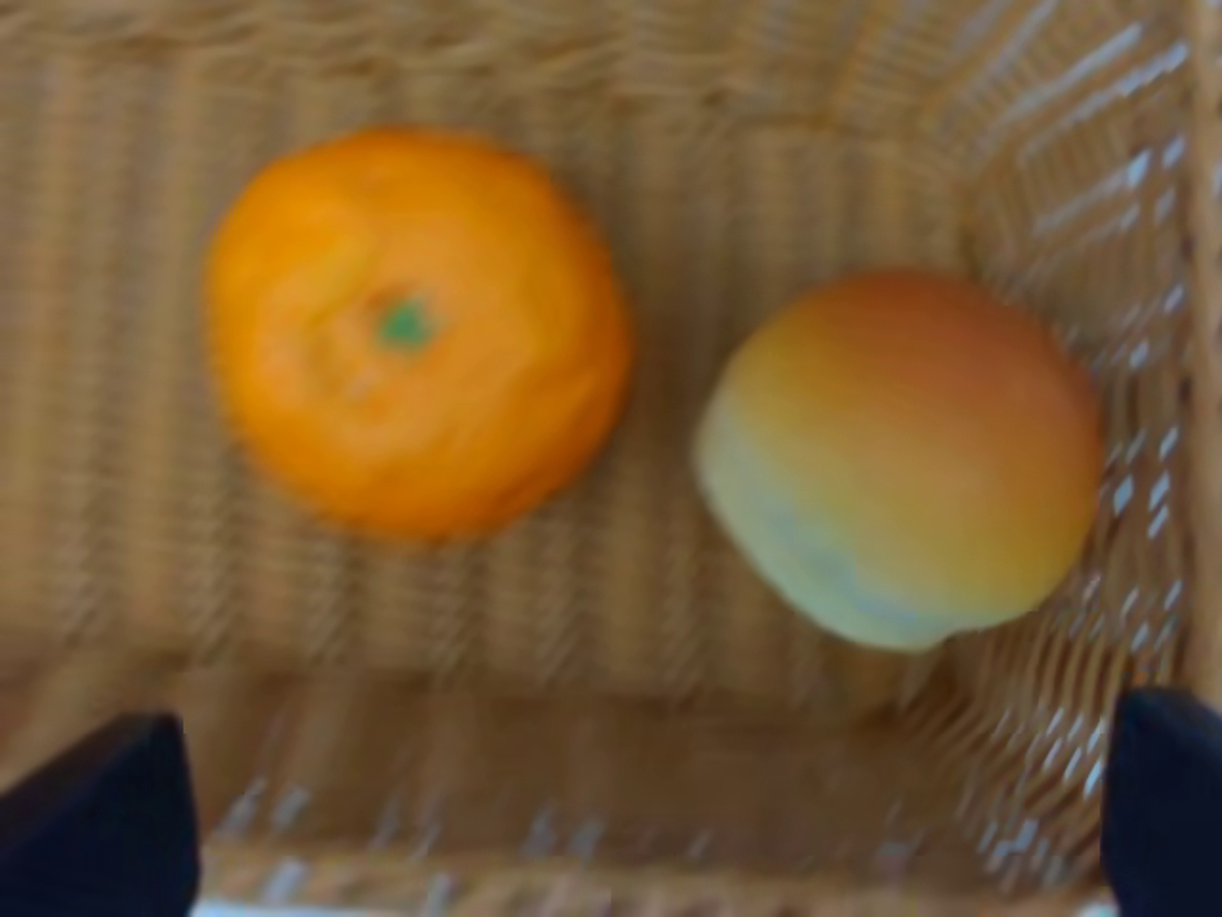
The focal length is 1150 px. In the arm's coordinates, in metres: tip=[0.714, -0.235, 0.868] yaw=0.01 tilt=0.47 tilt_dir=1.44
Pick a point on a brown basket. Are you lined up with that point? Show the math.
Brown basket: pixel (569, 715)
Where the gripper would land: (590, 658)
Offset right in the image: about -0.004 m
Offset up in the image: about -0.010 m
Image right, in the arm's axes = (cos(yaw), sin(yaw)) = (cos(0.01), sin(0.01)) = (1.000, 0.010)
Image up, in the arm's axes = (-sin(yaw), cos(yaw)) = (-0.010, 1.000)
Move = offset right * image right + offset up * image up = -0.004 * (1.000, 0.010) + (-0.010) * (-0.010, 1.000) = (-0.004, -0.010) m
Goal = tip + move = (0.714, -0.235) + (-0.004, -0.010) = (0.710, -0.245) m
Distance to move = sqrt((-0.004)^2 + (-0.010)^2) = 0.011 m
Lined up (within 0.02 m)? 0.011 < 0.02, so yes
